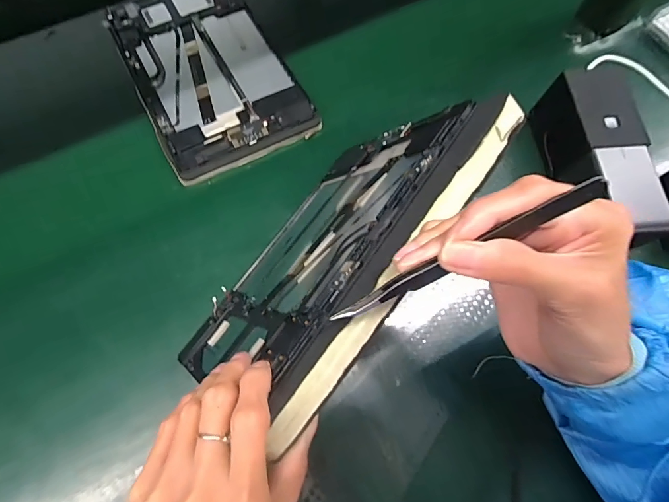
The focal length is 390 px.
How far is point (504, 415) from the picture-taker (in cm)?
31.8

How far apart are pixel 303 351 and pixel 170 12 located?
0.439 m

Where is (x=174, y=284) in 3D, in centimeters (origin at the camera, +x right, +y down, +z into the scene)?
(-14.0, 2.9, 33.1)

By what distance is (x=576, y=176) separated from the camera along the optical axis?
364 millimetres

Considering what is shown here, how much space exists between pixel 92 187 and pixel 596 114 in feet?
1.839

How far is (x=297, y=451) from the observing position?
0.181 metres

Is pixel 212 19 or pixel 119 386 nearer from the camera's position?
pixel 119 386

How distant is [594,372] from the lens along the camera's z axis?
17.6 centimetres

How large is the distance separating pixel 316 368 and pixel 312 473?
0.155 meters

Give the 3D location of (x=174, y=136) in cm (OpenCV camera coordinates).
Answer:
(-15.9, -11.3, 37.6)

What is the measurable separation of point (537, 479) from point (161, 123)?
1.472 ft

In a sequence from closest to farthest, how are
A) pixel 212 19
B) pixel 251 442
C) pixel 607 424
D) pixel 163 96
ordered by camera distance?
pixel 251 442 < pixel 607 424 < pixel 163 96 < pixel 212 19

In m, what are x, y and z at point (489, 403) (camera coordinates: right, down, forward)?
(0.120, 0.120, 0.320)

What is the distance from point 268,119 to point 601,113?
11.71 inches

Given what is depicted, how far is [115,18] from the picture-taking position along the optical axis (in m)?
0.422

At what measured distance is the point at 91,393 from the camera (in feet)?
0.976

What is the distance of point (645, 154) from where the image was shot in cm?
34.2

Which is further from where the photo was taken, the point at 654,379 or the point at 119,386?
the point at 119,386

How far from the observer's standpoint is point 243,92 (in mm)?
395

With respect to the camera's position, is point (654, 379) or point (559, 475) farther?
point (559, 475)

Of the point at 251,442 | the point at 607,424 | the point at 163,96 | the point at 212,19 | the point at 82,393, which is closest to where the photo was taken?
the point at 251,442

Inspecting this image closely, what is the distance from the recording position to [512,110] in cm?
24.7

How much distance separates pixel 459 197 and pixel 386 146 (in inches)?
4.19
